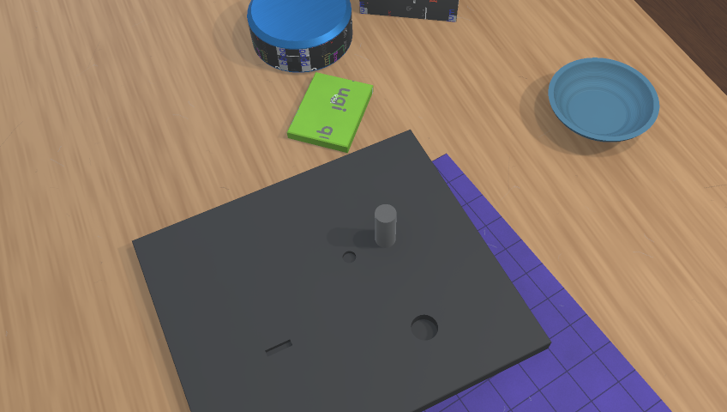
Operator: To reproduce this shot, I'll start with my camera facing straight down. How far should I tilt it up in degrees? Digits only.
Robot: 32
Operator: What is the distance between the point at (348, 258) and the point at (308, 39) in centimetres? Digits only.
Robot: 18.3
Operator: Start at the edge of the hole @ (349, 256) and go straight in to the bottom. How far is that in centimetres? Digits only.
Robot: 0.3
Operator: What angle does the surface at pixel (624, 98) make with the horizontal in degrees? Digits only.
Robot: 39
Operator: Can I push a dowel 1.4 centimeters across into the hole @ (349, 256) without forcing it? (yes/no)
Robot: No
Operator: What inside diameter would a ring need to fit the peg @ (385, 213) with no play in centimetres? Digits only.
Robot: 1.4
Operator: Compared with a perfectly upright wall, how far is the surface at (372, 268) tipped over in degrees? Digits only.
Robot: 90
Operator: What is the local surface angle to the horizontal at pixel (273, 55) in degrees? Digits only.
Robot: 90
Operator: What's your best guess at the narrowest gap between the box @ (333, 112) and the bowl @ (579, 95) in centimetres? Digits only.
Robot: 13.5
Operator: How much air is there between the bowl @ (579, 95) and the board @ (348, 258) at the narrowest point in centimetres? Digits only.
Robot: 9.8
